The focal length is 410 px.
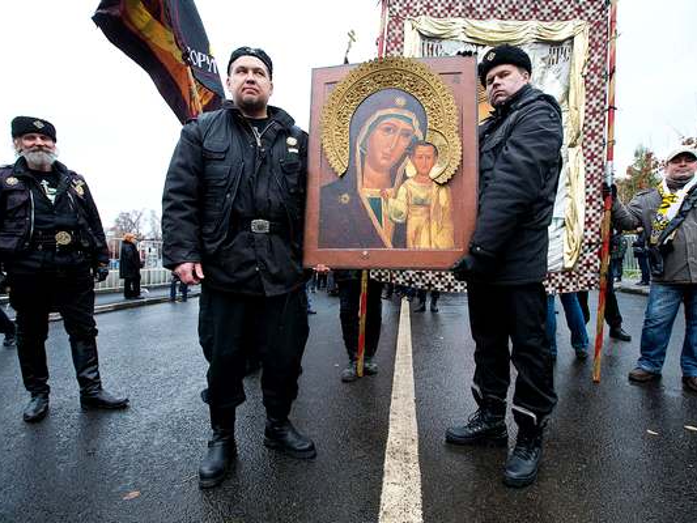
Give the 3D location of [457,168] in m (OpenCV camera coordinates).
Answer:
(0.58, -0.50, 2.16)

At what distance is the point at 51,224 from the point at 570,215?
14.6 feet

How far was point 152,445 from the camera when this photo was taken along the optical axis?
249cm

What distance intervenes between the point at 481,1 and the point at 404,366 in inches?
148

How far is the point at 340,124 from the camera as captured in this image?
7.54 ft

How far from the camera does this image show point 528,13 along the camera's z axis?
4.05 m

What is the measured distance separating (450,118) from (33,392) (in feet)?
11.3

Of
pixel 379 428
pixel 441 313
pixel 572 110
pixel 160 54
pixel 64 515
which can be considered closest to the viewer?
pixel 64 515

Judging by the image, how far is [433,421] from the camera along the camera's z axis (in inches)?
107

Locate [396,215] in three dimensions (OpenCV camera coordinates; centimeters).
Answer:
(26, -25, 222)

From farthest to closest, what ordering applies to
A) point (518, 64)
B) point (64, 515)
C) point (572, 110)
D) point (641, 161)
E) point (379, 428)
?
point (641, 161)
point (572, 110)
point (379, 428)
point (518, 64)
point (64, 515)

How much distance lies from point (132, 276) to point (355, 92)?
11.2 m

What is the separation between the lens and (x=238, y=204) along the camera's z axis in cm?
219

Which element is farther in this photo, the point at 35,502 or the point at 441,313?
the point at 441,313

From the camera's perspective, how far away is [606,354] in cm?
465

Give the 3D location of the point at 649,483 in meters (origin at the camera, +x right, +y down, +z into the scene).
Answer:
(1.46, 1.08, 1.94)

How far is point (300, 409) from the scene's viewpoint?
3.02 metres

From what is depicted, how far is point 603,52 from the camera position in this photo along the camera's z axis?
3.89m

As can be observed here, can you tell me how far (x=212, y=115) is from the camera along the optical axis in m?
2.35

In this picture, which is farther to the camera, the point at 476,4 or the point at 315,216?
the point at 476,4

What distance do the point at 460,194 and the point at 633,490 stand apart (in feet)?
5.36

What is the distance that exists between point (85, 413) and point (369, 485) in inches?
89.0

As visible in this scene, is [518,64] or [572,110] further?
[572,110]
